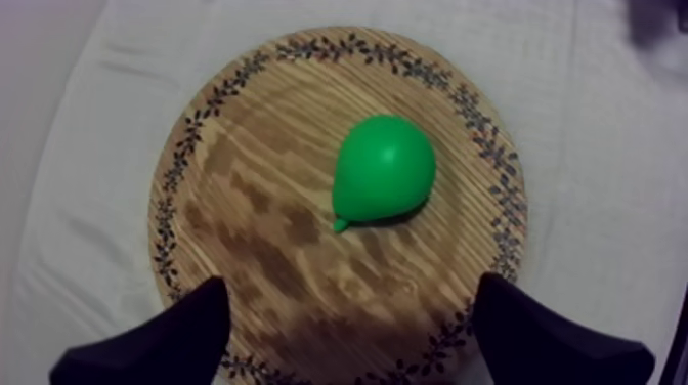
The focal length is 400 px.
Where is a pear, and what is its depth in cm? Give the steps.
Position in the image: (384, 169)
Edge pixels: (383, 115), (383, 218)
Apparent size = 218 - 115 = 103 px
Physical size ~ 7.2 cm
Distance = focal length * physical size / apparent size = 400 * 7.2 / 103 = 28.0 cm
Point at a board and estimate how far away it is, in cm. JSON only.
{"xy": [257, 236], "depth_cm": 33.1}
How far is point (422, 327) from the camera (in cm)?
28.9
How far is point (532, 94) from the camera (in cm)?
29.3
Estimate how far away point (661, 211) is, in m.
0.251
